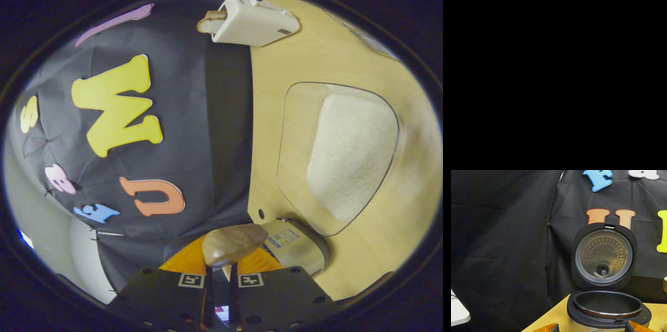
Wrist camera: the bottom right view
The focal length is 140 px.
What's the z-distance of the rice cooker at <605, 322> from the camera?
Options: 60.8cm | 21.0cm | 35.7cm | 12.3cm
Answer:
21.0cm
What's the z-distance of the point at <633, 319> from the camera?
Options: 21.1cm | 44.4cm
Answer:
21.1cm
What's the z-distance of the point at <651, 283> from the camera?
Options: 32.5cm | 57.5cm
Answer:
57.5cm
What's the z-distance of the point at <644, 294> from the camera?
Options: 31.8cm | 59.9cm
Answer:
59.9cm
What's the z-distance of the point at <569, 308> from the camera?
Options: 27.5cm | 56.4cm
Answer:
27.5cm
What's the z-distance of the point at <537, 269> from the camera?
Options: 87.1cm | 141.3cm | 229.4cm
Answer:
87.1cm
